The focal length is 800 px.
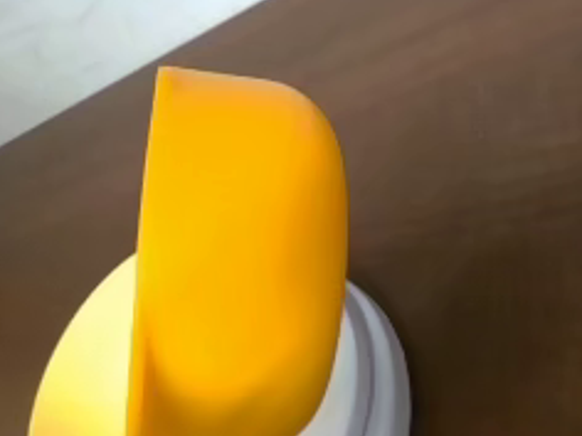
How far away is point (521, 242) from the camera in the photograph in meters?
0.327

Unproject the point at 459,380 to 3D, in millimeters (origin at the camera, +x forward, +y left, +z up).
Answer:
(310, -60, -60)

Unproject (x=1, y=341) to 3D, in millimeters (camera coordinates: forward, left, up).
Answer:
(582, 220, -94)

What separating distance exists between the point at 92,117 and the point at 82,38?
72mm

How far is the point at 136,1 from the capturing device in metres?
0.617

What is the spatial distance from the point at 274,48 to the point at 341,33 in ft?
0.203

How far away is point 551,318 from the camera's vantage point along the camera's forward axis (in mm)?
300

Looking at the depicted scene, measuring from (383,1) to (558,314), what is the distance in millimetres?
248

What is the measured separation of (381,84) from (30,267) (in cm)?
33.1

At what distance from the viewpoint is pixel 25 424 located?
0.493 meters

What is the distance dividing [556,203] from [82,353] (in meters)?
0.201

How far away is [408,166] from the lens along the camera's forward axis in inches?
15.47

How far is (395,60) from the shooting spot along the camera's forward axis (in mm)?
445

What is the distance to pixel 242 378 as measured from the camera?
10.4 cm

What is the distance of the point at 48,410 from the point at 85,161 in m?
0.365

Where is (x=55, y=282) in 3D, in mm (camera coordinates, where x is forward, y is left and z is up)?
(575, 175, -48)

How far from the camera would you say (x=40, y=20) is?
0.656 m

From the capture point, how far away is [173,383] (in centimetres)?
10.2
